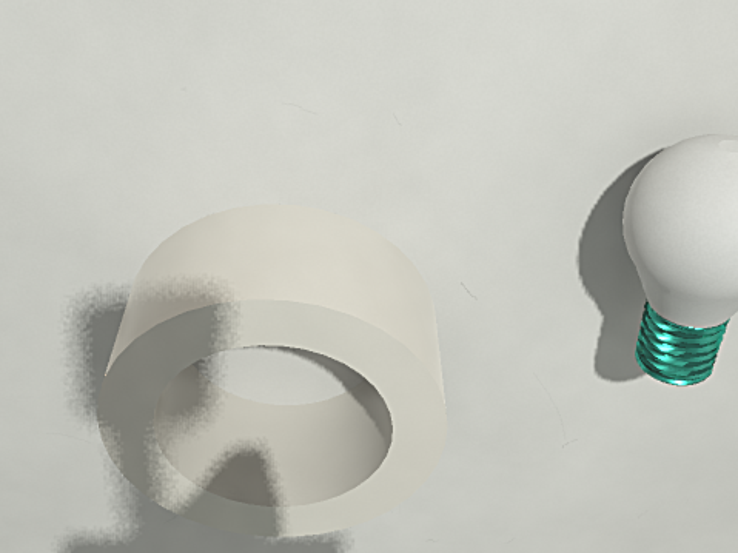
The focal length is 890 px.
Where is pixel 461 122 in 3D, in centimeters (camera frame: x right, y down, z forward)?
(2.8, -4.6, 26.8)

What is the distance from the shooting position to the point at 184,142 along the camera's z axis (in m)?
0.271

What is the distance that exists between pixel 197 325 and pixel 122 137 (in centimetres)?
6.4

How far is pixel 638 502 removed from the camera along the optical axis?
38.3cm

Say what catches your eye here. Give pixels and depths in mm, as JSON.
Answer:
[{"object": "bulb", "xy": [707, 245], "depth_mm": 239}]

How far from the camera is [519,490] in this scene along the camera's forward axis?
377 millimetres

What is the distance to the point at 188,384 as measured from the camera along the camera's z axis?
32.0cm

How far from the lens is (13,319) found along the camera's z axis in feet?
1.029

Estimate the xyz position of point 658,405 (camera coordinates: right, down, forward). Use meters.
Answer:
(0.113, 0.051, 0.346)

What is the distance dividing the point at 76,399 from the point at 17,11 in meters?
0.154

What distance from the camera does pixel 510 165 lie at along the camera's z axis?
0.910 ft

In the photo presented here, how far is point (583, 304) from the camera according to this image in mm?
313

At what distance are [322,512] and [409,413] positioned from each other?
5.7 centimetres

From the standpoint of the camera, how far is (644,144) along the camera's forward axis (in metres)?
0.273

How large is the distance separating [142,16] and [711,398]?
0.249 m
